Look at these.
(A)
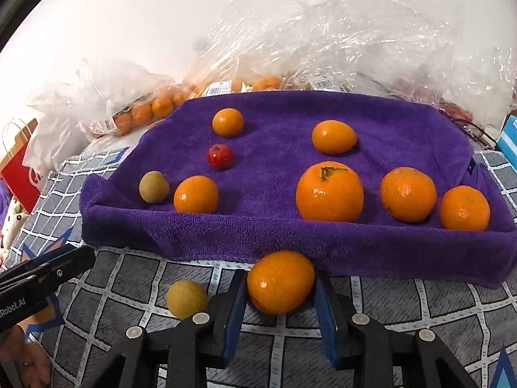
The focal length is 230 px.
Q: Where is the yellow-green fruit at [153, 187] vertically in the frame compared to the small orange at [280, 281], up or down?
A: up
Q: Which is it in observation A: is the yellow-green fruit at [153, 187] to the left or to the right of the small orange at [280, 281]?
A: left
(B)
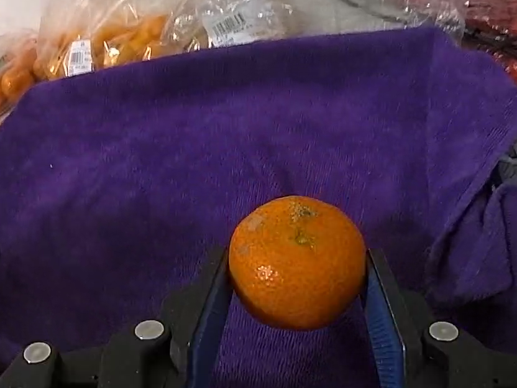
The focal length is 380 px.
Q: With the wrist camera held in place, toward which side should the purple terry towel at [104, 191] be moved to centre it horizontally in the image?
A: right
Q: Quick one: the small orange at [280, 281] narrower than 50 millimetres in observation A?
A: yes
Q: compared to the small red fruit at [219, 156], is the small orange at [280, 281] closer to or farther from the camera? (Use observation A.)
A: closer
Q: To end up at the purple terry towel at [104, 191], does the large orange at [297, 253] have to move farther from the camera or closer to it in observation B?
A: farther
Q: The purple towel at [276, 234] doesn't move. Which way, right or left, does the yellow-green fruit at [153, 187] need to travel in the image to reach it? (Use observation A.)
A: right
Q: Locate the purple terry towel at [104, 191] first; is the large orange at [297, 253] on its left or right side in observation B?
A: right
